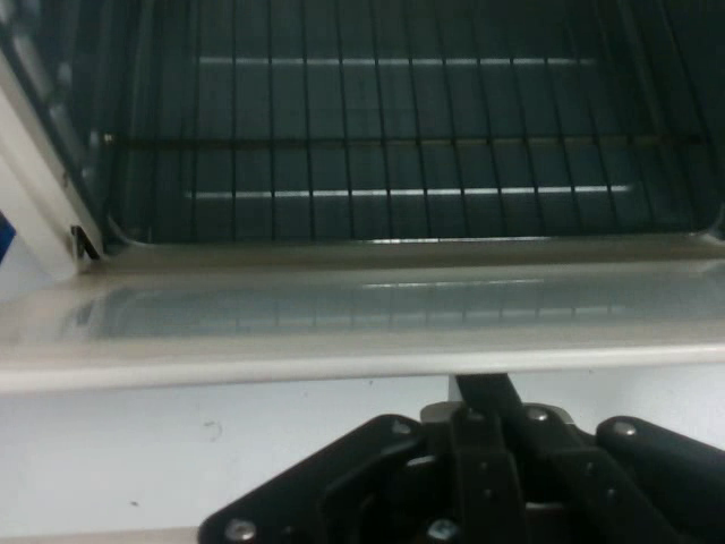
camera to pixel (86, 493) distance pls
I need it in inches. Answer in JSON. Answer: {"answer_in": 15}
camera to pixel (119, 525) distance pls
I need it in inches. Answer in JSON. Answer: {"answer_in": 14}
camera to pixel (392, 445) distance pls
I need it in inches. Answer in JSON. Answer: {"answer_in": 5}
camera to pixel (280, 513) distance pls
I need it in inches. Answer in JSON. Answer: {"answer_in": 4}
camera to pixel (189, 509) distance pls
I need it in inches. Answer in JSON. Answer: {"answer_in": 15}
camera to pixel (36, 461) distance pls
I need it in inches. Answer in JSON. Answer: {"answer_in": 15}
